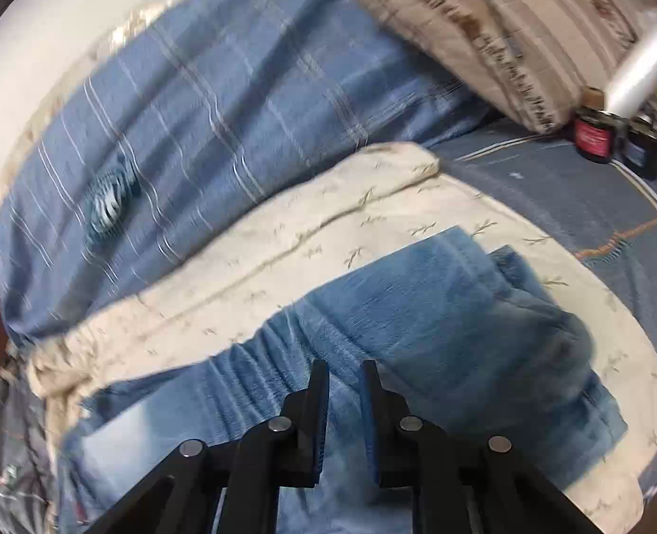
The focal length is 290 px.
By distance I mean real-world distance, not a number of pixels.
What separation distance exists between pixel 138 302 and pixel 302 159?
1.161 feet

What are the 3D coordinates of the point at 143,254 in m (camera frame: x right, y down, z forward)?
(-0.294, -0.026, 0.395)

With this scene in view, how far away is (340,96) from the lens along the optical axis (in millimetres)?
338

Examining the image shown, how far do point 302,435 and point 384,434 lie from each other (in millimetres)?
23

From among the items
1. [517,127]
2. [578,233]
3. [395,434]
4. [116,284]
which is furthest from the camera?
[116,284]

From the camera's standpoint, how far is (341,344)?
167mm

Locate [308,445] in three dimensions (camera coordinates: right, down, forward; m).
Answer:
(-0.006, 0.049, 0.069)

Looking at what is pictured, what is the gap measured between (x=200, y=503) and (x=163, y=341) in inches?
13.16

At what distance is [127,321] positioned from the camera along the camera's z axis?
40.1cm

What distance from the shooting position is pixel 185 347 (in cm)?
29.6

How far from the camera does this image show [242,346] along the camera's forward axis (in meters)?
0.189

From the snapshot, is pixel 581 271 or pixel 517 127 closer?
pixel 581 271

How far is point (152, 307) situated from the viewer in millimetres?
385

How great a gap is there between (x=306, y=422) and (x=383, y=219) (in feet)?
0.729

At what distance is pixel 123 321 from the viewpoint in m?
0.410

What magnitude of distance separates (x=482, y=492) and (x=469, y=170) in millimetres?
304

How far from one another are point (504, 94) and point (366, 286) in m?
0.282

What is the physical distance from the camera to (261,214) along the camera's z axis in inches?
14.66

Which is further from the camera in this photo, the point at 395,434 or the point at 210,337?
the point at 210,337

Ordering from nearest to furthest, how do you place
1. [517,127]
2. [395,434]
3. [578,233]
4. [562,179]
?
[395,434]
[578,233]
[562,179]
[517,127]

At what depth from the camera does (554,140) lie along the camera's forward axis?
0.267 metres

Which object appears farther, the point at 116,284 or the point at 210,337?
the point at 116,284

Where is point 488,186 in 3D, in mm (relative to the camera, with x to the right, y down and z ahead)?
(157, -83, 250)
